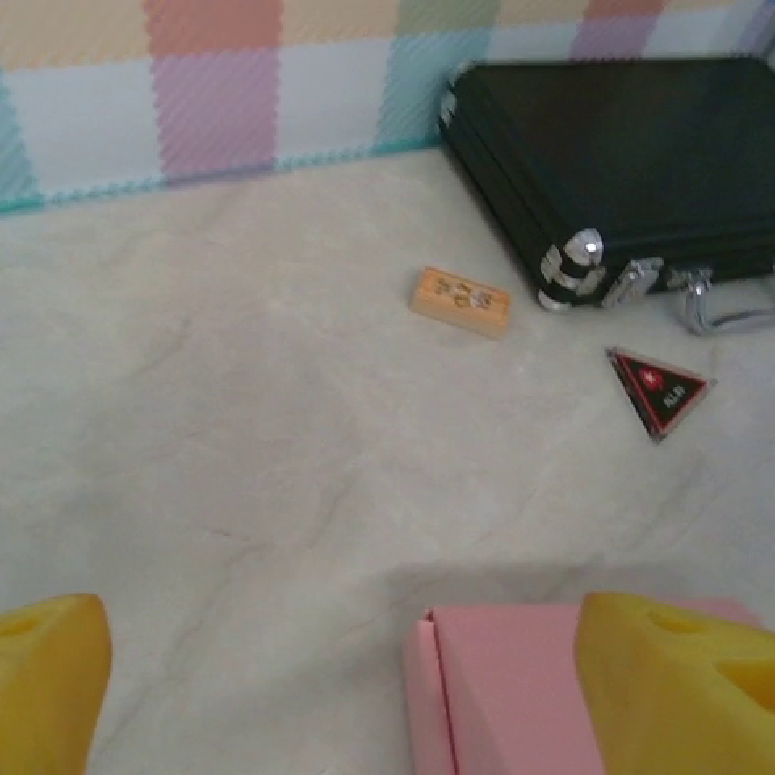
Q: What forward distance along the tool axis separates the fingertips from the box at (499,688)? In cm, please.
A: The box at (499,688) is 9.2 cm ahead.
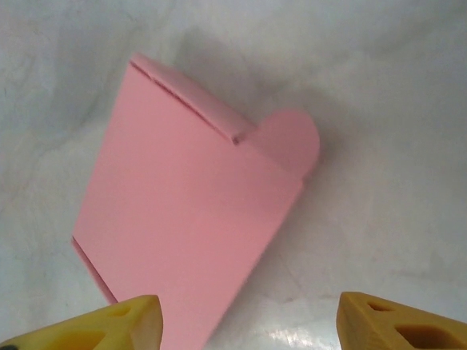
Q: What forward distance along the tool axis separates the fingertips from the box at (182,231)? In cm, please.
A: The box at (182,231) is 7.9 cm ahead.
